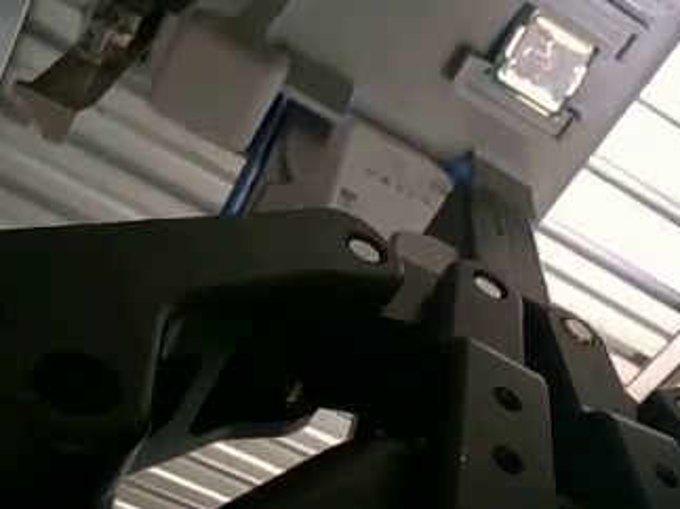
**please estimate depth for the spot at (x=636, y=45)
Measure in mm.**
~327 mm

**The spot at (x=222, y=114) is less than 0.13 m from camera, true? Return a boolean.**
false

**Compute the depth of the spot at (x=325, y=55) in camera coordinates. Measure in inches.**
~14 in

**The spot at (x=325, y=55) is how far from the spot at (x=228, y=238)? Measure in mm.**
~269 mm

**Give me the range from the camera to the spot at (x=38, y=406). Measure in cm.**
~7 cm

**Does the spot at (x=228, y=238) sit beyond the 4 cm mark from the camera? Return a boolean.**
true

